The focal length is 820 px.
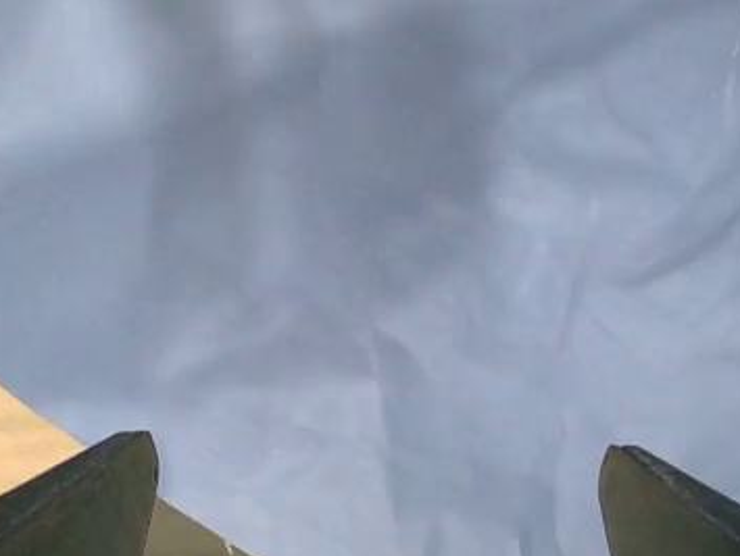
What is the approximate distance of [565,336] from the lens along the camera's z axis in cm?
24.9

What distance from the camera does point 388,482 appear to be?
0.288m

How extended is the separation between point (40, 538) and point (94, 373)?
173mm

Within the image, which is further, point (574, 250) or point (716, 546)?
point (574, 250)

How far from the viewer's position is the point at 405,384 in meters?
0.263

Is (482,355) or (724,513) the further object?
(482,355)

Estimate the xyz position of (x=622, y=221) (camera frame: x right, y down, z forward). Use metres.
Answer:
(0.069, -0.015, 0.225)

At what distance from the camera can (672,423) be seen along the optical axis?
268 millimetres

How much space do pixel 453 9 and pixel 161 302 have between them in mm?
120

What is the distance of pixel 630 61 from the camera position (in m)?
0.200

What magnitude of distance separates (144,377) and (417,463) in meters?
0.097

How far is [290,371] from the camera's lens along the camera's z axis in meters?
0.262

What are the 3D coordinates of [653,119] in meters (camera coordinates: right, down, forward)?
(0.071, -0.039, 0.208)

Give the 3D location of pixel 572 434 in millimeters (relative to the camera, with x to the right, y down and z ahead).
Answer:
(69, 53, 273)

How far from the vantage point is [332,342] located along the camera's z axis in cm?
25.4

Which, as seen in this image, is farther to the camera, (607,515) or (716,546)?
(607,515)

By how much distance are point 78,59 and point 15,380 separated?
4.59 inches

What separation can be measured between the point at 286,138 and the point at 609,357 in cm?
12.0

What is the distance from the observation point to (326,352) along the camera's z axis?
257mm

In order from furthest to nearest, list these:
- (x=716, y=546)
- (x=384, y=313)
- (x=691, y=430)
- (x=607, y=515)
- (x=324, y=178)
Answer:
1. (x=691, y=430)
2. (x=384, y=313)
3. (x=324, y=178)
4. (x=607, y=515)
5. (x=716, y=546)

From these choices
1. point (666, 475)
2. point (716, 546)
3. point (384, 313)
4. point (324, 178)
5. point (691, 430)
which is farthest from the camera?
point (691, 430)

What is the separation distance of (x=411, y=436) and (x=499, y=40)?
136 millimetres

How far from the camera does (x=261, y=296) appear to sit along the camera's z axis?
24.5 cm
